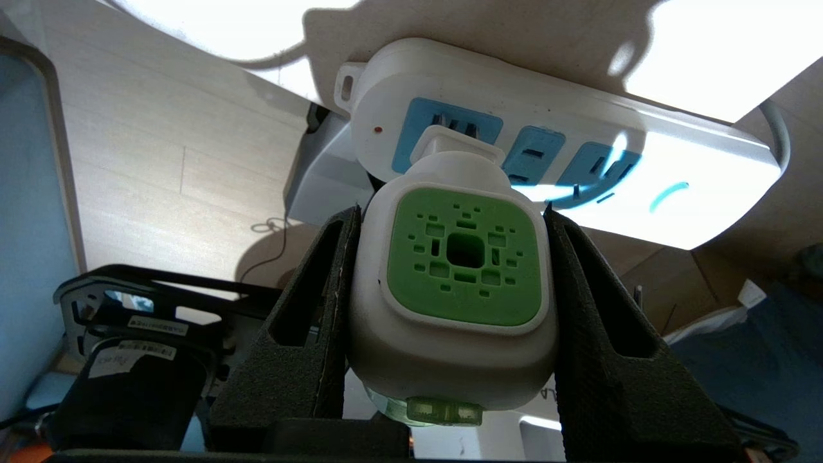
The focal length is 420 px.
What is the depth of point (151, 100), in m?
1.05
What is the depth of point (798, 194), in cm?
107.1
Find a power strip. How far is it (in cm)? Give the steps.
Pixel: (652, 174)
Endpoints: (334, 93), (764, 192)
Apparent size = √((764 − 334)² + (192 − 93)²) = 441 px
True size ≈ 20.0 cm
Distance from the camera = focal length × true size ÷ apparent size = 420 × 20.0 ÷ 441 = 19.0 cm
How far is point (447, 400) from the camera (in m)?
0.09
